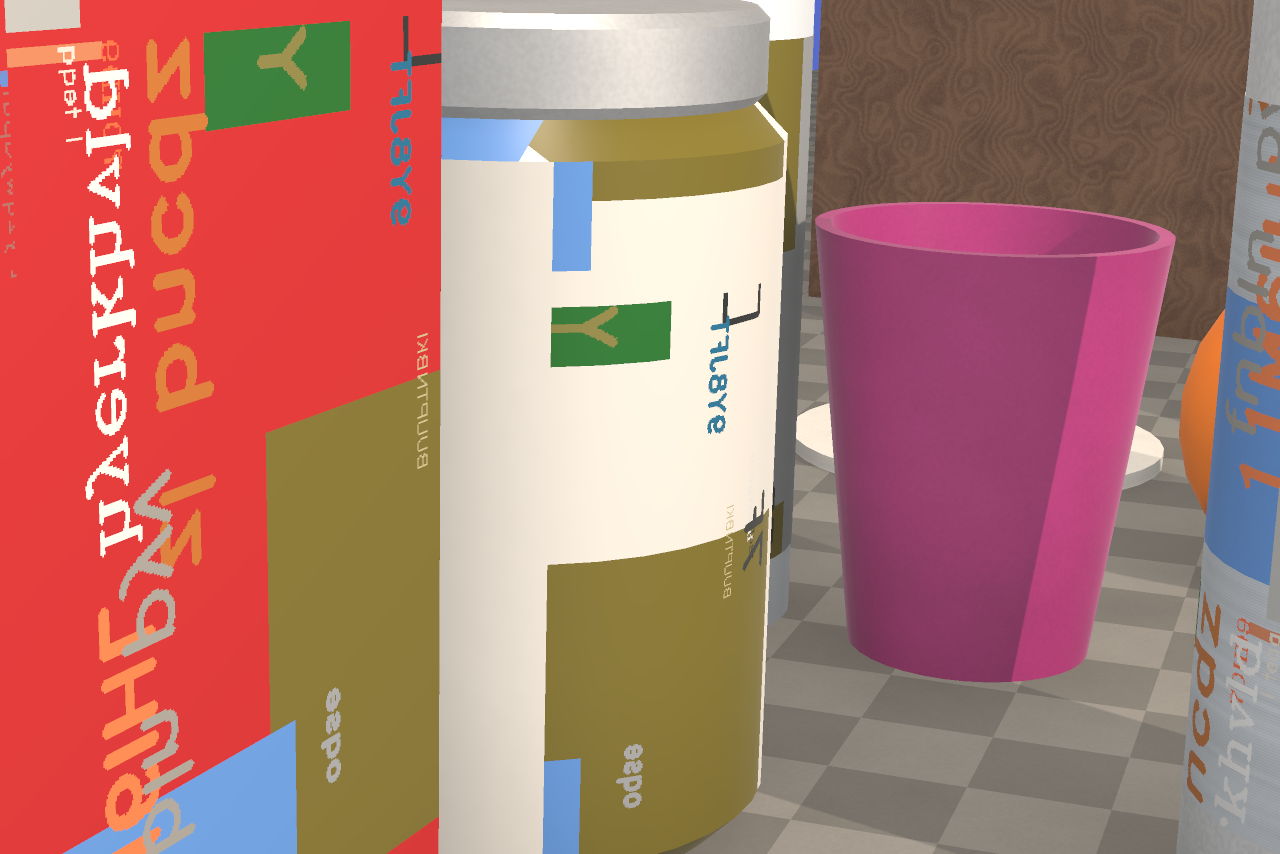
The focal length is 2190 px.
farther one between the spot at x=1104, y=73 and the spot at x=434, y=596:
The spot at x=1104, y=73.
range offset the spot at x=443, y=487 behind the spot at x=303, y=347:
7 cm.
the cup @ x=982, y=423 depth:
41 cm.
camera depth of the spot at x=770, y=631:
46 cm.
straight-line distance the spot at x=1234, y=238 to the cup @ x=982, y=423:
9 cm.
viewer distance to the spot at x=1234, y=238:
33 cm.
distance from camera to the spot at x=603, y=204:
31 cm.
